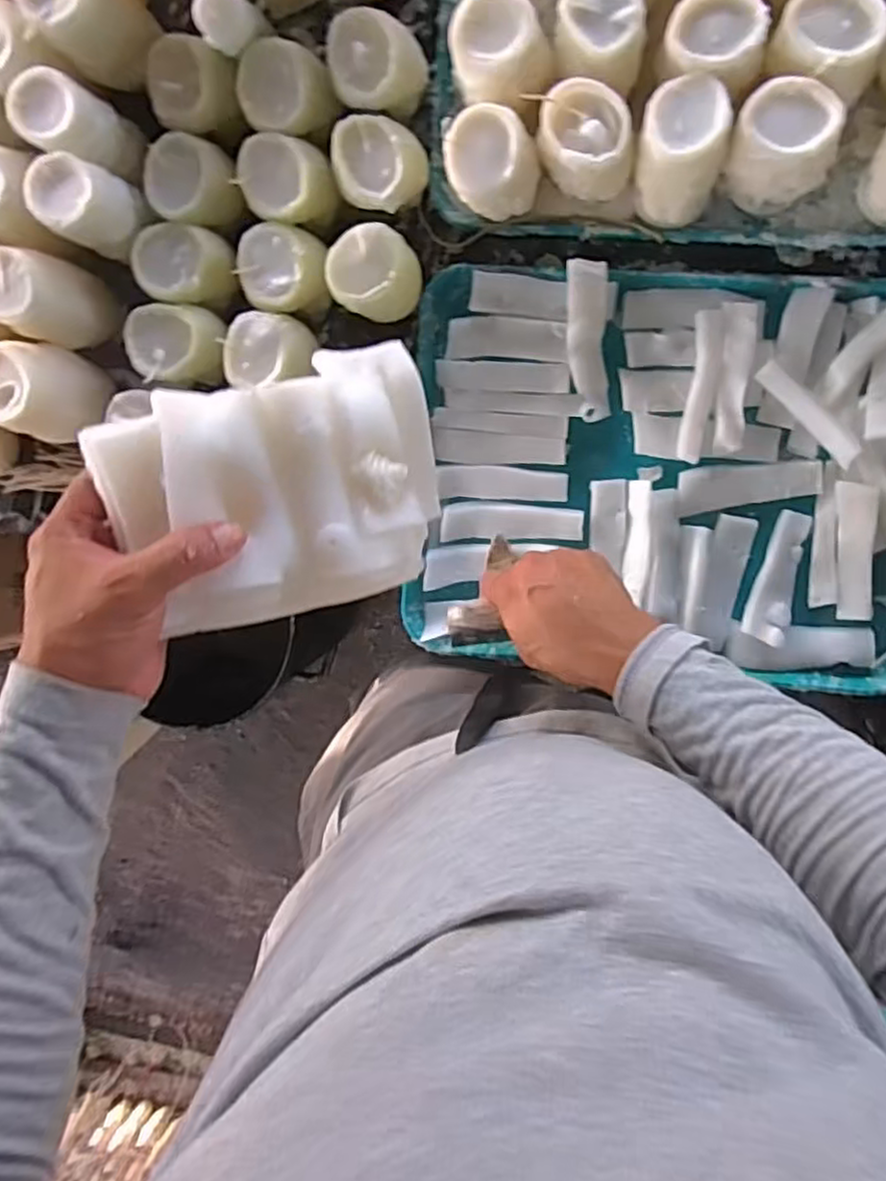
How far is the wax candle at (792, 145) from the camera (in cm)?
54.0
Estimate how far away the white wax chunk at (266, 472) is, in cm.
38.4
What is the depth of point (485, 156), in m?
0.527
